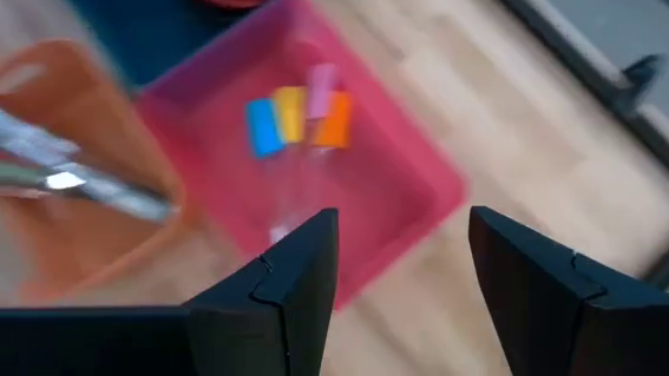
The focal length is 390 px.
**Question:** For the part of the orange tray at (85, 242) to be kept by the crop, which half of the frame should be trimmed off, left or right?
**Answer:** right

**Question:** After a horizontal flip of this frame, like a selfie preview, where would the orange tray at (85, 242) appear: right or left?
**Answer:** right

